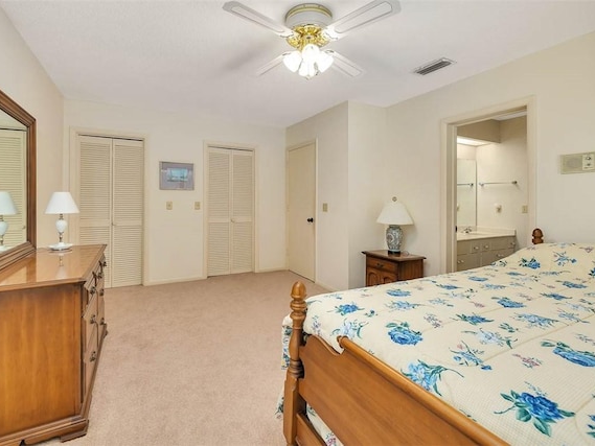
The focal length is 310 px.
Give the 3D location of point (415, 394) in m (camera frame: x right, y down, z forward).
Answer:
(0.30, 0.44, 0.80)

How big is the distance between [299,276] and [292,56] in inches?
132

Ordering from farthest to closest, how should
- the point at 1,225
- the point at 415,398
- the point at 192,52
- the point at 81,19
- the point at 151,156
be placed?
the point at 151,156, the point at 192,52, the point at 81,19, the point at 1,225, the point at 415,398

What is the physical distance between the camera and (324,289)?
410cm

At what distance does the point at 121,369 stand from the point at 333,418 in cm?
168

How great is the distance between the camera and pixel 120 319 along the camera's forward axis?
117 inches

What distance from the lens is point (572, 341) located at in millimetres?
1028

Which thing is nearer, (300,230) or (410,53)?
(410,53)

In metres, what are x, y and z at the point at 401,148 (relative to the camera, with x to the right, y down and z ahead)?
(1.24, -0.90, 3.73)

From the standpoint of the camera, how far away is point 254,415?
169 cm

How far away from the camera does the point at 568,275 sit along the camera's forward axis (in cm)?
197

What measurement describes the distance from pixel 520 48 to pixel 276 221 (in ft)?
11.9

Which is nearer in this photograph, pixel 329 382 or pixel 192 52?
pixel 329 382

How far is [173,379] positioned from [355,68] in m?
2.54

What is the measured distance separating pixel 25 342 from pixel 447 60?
342 centimetres

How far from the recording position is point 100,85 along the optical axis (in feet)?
10.5

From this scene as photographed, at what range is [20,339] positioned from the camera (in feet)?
4.57

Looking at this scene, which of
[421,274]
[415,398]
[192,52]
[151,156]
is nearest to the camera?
[415,398]

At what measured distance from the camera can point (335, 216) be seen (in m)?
3.96

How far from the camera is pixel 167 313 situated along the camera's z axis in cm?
312

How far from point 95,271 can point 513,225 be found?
184 inches

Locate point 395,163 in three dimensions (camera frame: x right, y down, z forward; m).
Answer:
(1.20, -0.73, 3.80)

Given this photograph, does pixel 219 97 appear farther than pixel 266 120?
No
